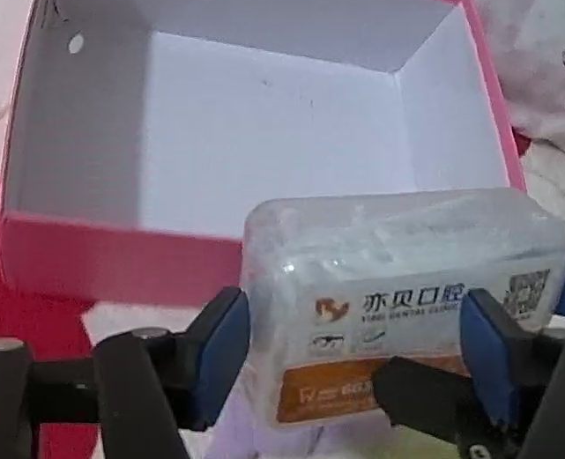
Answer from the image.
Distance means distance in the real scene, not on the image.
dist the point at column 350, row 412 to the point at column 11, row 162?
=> About 20.5 centimeters, straight-line.
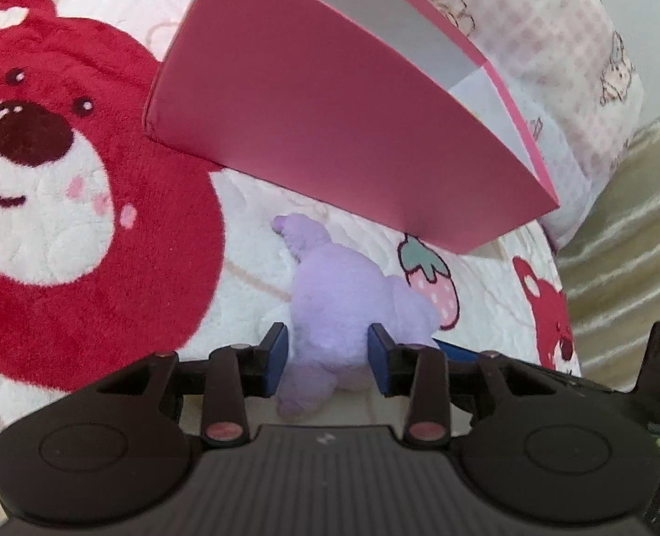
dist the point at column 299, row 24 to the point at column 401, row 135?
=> About 8.0 centimeters, straight-line.
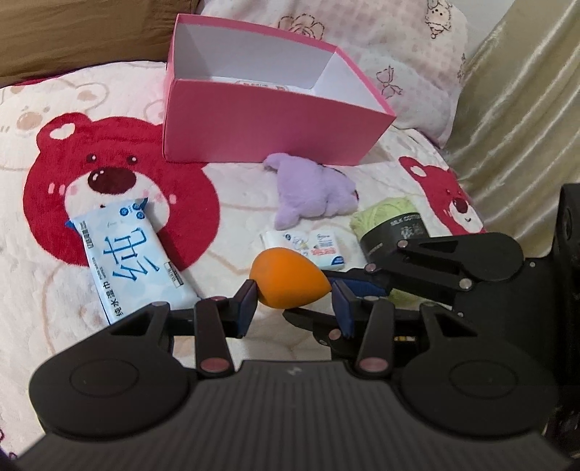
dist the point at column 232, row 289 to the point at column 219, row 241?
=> About 4.9 centimeters, straight-line.
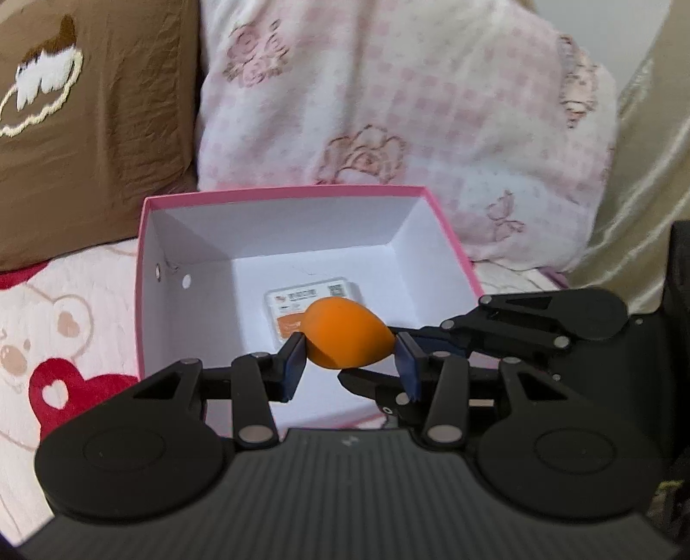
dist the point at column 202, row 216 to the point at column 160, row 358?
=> About 13.1 centimeters, straight-line.
